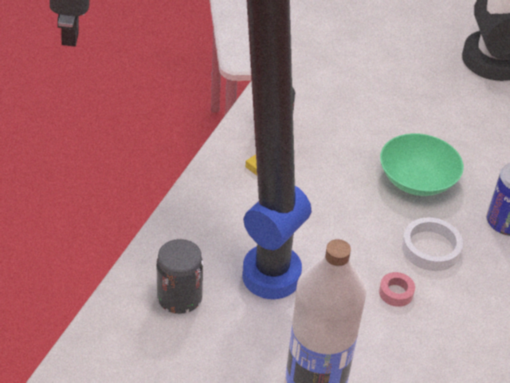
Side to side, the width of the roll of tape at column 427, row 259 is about 0.09 m.
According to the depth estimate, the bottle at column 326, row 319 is 1.22 m from the camera.
